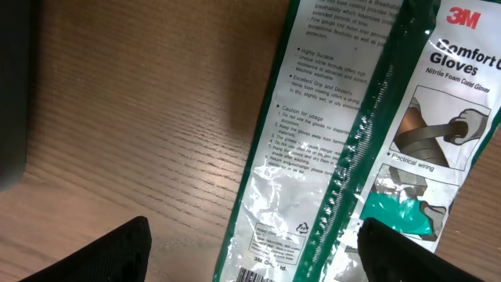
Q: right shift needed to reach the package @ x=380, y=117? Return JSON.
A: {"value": true}
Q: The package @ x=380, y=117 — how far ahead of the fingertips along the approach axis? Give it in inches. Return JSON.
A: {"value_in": 2.5}
